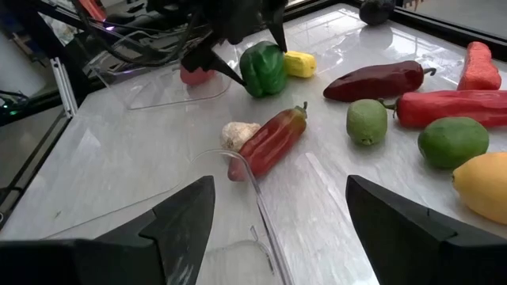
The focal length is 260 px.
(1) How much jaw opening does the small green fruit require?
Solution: About 42 mm.
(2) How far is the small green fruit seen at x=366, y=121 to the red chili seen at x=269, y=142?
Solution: About 108 mm.
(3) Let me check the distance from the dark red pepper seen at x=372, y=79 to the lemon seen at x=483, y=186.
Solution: About 189 mm.
